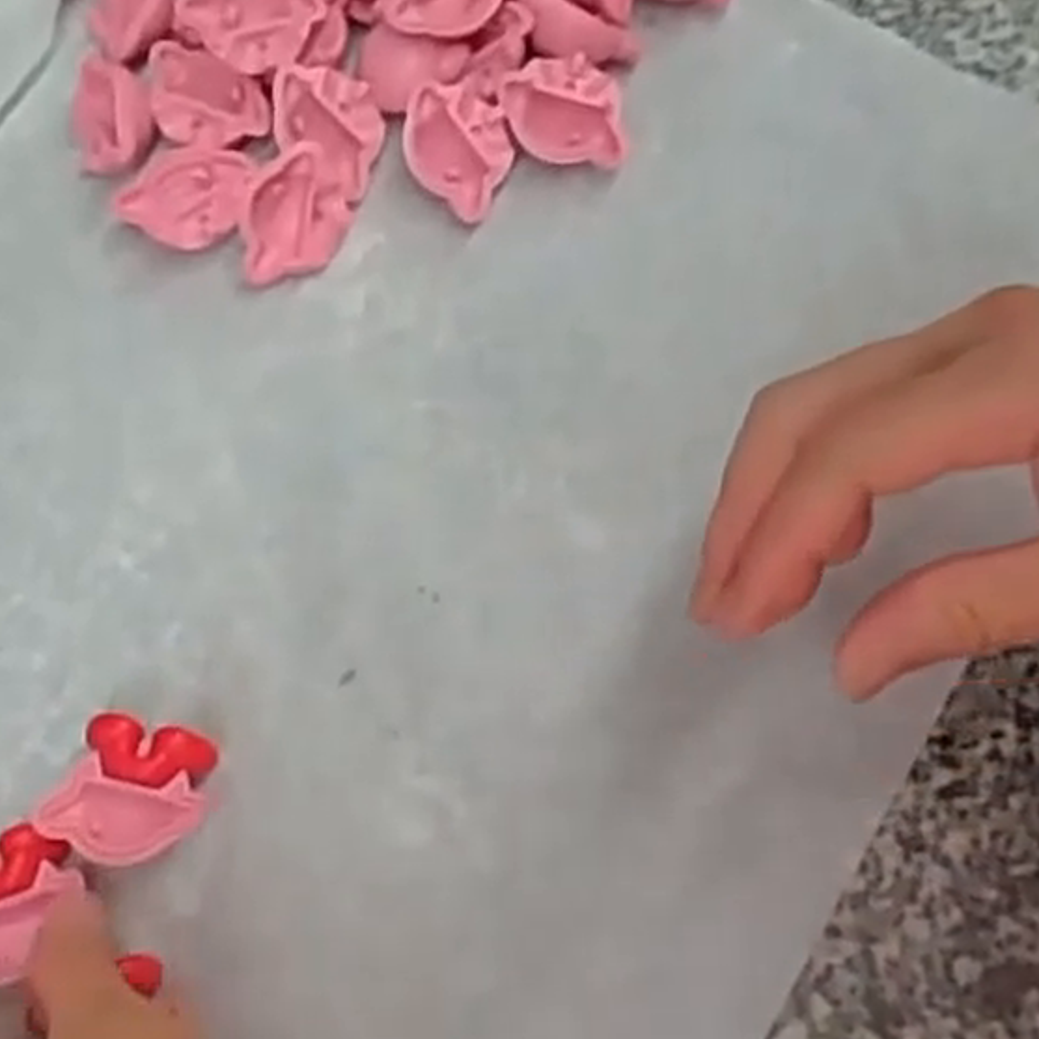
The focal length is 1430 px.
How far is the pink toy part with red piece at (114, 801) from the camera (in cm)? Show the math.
Endpoints: (176, 724), (88, 866)
True span ≈ 4.0 cm
Span in the image = sqrt((176 - 88)^2 + (866 - 724)^2) = 167 px
Depth = focal length * true span / span in the image = 1430 * 4.0 / 167 = 34.3 cm
